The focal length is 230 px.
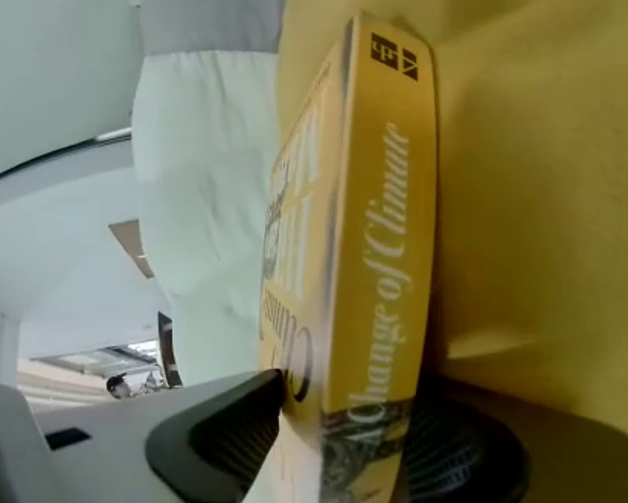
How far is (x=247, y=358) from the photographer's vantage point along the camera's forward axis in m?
0.240

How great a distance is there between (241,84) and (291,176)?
0.281 meters

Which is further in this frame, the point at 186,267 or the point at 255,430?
the point at 186,267

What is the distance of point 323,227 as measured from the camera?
6.1 cm

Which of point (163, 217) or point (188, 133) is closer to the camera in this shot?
point (188, 133)

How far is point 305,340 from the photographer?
0.219ft

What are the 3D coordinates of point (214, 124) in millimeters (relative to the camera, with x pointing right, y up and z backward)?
(-148, 185, -308)

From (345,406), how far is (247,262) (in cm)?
25.7

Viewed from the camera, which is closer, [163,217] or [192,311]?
[192,311]

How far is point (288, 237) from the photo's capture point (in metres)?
0.098

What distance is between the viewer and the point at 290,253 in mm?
94

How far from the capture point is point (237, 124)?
301 mm

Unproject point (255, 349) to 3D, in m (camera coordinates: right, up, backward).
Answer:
(-0.066, -0.106, -0.237)

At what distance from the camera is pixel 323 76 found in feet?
0.248

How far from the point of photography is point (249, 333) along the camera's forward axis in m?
0.251

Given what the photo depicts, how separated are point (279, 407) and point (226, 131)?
34.2 centimetres

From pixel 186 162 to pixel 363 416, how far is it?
40.2cm

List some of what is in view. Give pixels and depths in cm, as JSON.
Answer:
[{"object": "book", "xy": [366, 261], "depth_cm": 5.3}]
